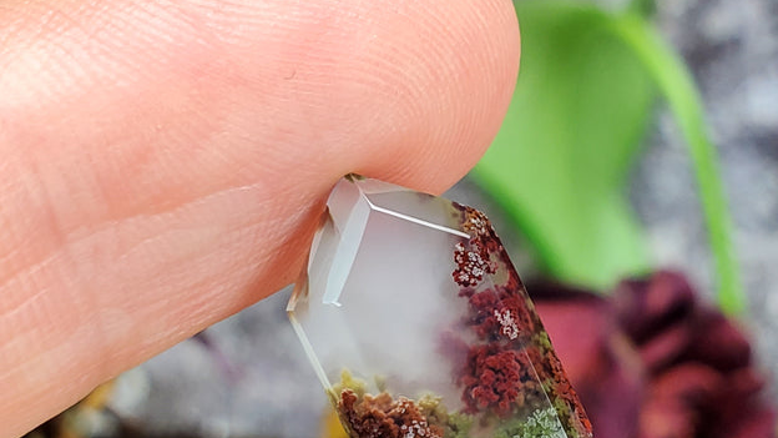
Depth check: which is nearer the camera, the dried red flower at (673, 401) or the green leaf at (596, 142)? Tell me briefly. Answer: The dried red flower.
